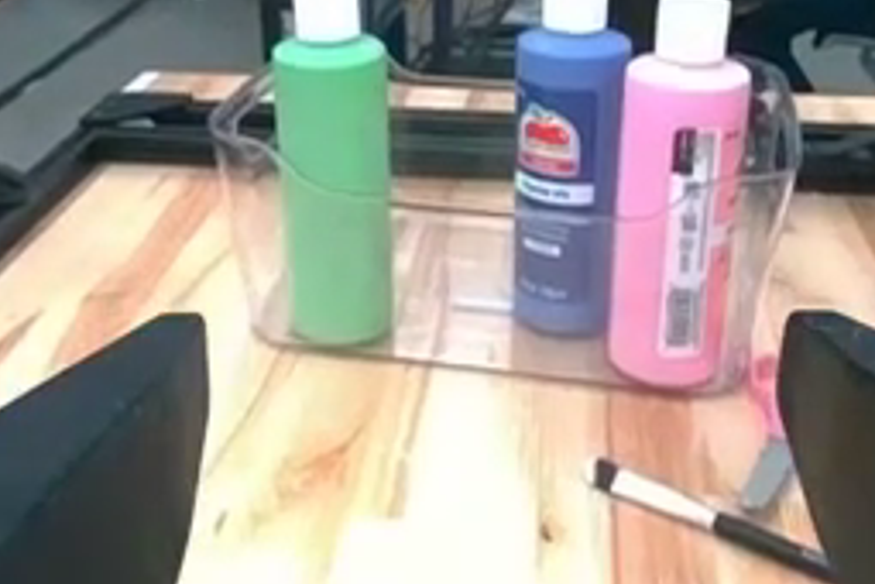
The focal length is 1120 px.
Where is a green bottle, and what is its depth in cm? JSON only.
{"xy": [331, 60], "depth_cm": 46.1}
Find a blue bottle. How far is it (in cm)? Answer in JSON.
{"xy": [578, 56], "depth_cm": 45.3}
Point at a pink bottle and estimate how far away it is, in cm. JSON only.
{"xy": [684, 121], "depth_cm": 43.4}
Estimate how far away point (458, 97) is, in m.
0.768
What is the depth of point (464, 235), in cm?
47.7
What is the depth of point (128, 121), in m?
0.747
